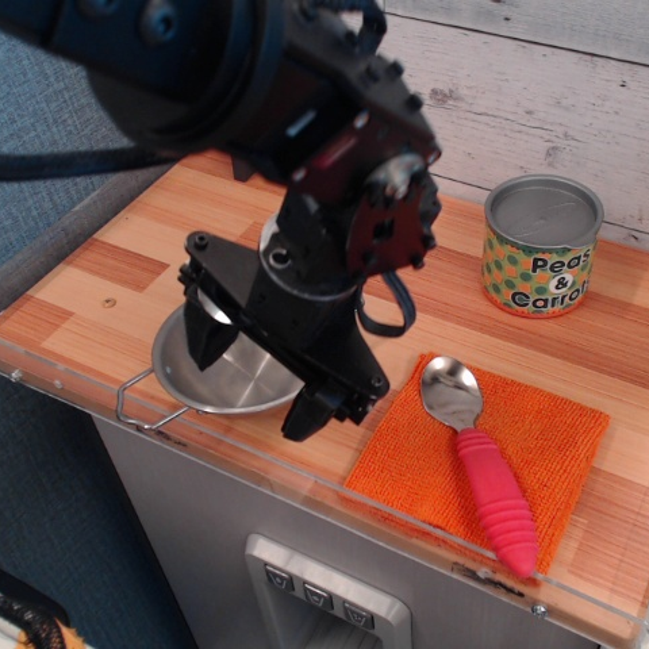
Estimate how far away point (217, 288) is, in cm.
34.3
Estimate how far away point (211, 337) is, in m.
0.37
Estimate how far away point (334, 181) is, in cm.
22.7
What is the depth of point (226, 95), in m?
0.17
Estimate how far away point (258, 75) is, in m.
0.17
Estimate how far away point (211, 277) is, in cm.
34.2
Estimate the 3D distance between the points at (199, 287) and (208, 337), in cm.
3.3
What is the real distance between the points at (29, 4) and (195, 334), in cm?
23.2
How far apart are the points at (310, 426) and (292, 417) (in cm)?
1.0
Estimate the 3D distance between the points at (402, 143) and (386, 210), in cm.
2.6
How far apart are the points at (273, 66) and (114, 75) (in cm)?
3.3
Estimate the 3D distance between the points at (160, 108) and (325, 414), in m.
0.19
